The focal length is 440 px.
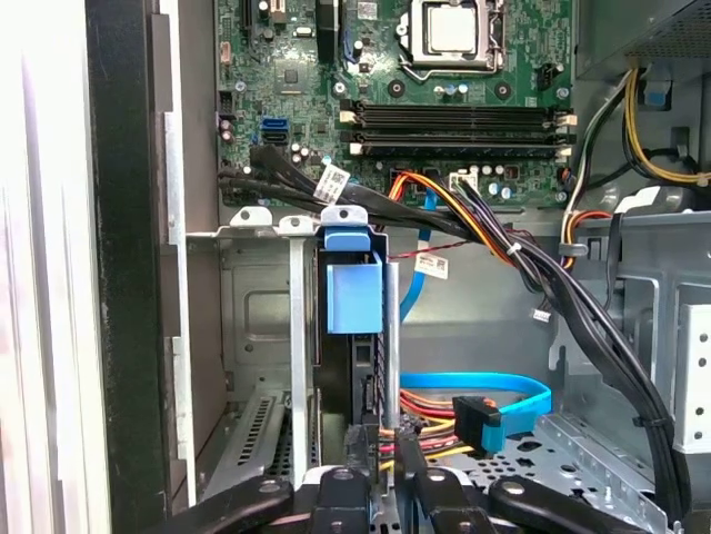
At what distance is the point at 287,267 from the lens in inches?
12.41

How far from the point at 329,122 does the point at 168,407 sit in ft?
0.698

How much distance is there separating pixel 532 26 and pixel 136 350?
0.321 metres

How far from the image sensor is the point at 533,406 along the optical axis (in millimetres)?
161

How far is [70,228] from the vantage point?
308 mm

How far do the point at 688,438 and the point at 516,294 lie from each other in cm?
16.9

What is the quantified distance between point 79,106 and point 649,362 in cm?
40.1

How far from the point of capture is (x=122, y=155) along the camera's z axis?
14.1 centimetres

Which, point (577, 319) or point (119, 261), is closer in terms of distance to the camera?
point (119, 261)

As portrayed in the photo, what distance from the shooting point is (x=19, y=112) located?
300 mm

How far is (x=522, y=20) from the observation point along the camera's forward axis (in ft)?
0.992

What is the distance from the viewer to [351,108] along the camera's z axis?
0.280 m

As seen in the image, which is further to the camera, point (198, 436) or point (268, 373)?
point (268, 373)

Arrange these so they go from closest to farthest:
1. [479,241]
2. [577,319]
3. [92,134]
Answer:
[92,134] → [577,319] → [479,241]

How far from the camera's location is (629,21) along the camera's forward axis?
262 mm

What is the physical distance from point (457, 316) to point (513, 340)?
0.162 ft

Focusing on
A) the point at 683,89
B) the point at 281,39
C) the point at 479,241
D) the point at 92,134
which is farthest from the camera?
the point at 683,89

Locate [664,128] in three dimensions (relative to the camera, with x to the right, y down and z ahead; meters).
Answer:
(0.232, -0.108, 0.325)

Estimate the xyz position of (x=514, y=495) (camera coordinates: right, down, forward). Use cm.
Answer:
(3.7, 5.1, 10.1)

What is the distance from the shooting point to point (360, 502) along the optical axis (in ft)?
0.304

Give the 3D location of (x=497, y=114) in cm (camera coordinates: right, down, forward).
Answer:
(9.8, -10.8, 29.9)

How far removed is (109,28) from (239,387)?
0.239m

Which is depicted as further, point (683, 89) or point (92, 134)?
point (683, 89)
